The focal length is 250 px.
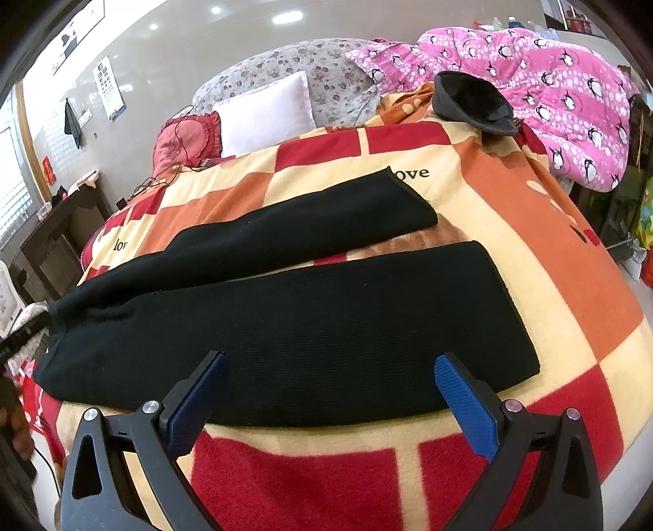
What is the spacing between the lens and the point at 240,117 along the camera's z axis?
2.412 feet

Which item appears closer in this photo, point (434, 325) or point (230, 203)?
point (434, 325)

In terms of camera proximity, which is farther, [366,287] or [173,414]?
[366,287]

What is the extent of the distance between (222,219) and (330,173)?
0.493 ft

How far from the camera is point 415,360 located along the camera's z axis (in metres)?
0.119

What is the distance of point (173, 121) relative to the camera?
0.776m

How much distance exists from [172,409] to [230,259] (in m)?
0.162

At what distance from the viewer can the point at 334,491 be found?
0.287ft

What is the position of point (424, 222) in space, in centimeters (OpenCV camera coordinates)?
(8.1, -5.0, 20.3)

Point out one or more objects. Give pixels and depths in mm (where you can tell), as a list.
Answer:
- dark cap (474, 102): 381 mm
- bed (571, 262)

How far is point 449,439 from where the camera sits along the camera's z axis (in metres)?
0.094

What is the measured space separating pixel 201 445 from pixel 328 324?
0.107 metres

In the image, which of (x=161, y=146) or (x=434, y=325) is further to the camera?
(x=161, y=146)

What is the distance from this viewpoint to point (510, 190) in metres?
0.208

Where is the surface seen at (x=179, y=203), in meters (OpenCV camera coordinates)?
(-0.257, -0.131, 0.356)

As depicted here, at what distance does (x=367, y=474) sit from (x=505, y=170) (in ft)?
1.079

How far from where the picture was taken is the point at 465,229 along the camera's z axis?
19.5cm

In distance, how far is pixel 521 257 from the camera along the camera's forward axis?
154 millimetres
